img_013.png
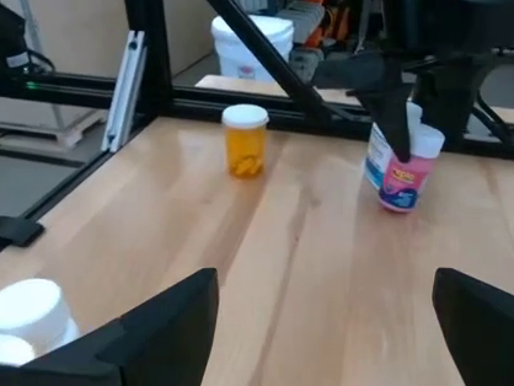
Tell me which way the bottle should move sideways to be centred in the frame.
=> Left.
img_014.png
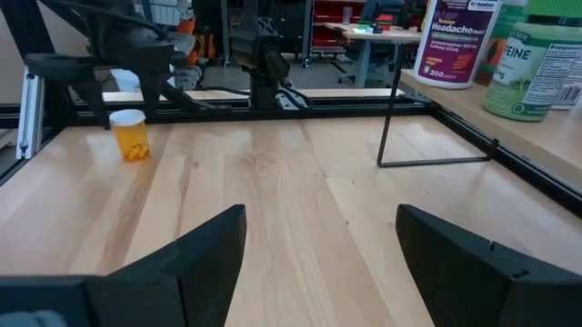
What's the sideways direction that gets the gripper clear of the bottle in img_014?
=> Left.
